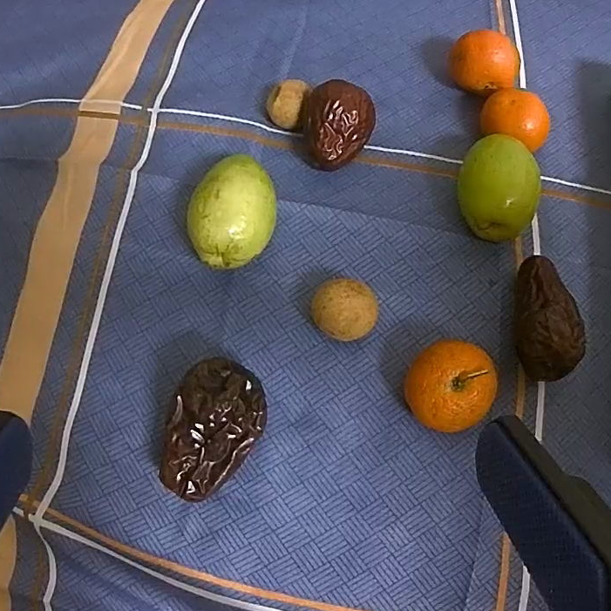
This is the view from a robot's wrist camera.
Input: To keep the round green fruit at [498, 186] from colliding with the small tan fruit at [343, 309], which sideways direction in the image should it not be moved, left or right?
A) right B) left
Output: B
Input: Say the round green fruit at [498, 186] is blown leftward. Does it drift toward the edge or the middle of the image?
A) the edge B) the middle
Output: B
Input: Turn the picture a full 360 degrees. Is the dark avocado at [548, 321] now to the right or left of the pale green guava at [230, 212]?
A) right B) left
Output: A
Input: With a dark bar growing down from the image's top, would the dark wrinkled fruit at [213, 427] stay uncovered longer than the pale green guava at [230, 212]?
A) no B) yes
Output: B
Input: Which way in the image would the small tan fruit at [343, 309] need to slide to cover the pale green guava at [230, 212], left or right?
A) right B) left
Output: B
Input: Would pushing the dark avocado at [548, 321] toward the dark wrinkled fruit at [213, 427] send it rightward in this image?
A) yes B) no
Output: B
